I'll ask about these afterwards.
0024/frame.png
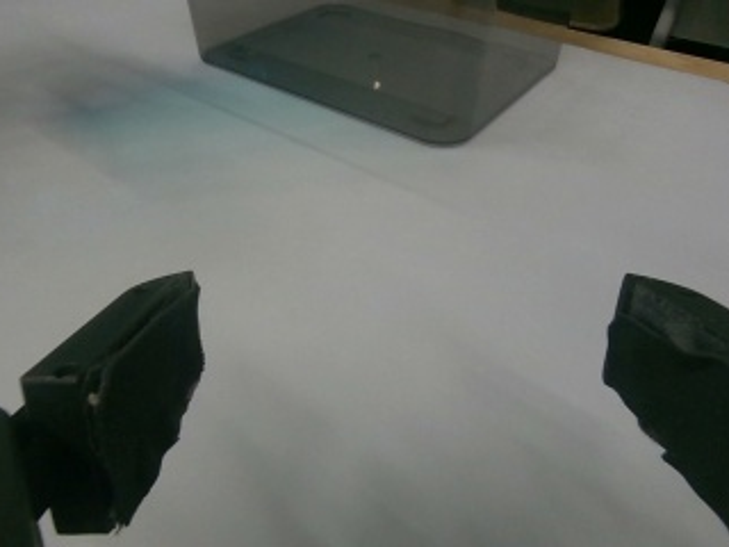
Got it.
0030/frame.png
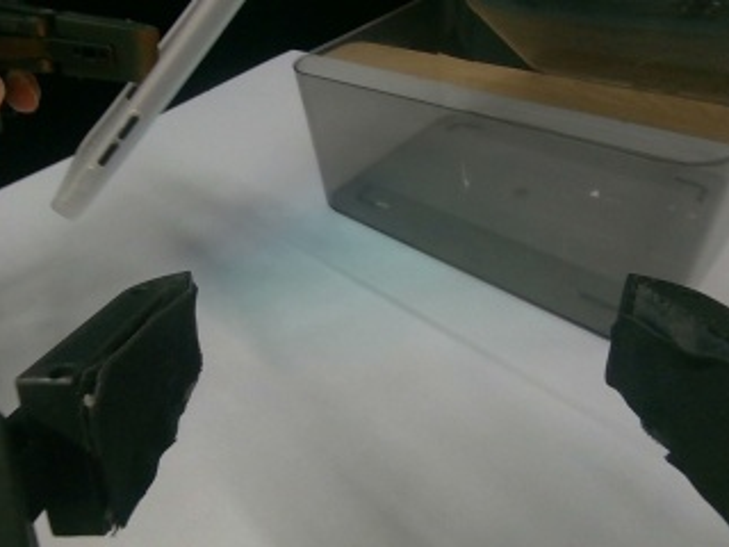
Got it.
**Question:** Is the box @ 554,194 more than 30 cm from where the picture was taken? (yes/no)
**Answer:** No

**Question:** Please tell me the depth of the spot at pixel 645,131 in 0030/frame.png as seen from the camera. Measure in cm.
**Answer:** About 35.7 cm from the camera.

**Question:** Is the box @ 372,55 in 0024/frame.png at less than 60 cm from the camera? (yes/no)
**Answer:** Yes

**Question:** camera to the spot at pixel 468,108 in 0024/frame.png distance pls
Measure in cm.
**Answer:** Estimated at 26.7 cm.

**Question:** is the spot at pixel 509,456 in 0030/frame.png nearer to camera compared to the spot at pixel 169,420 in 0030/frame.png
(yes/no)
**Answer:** No

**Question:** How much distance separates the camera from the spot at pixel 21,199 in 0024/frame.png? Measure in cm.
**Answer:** Roughly 24.3 cm.

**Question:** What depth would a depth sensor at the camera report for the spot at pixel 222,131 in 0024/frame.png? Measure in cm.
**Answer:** I'd say 29.1 cm.

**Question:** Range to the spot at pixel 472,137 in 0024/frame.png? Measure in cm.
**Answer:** Roughly 28.9 cm from the viewpoint.

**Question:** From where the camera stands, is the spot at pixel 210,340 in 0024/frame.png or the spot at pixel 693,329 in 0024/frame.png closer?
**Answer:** The closer one is the spot at pixel 693,329 in 0024/frame.png.

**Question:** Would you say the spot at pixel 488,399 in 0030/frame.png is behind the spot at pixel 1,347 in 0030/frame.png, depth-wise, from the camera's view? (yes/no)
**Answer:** No

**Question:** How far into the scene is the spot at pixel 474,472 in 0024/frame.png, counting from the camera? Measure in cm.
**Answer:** It's about 15.0 cm away.

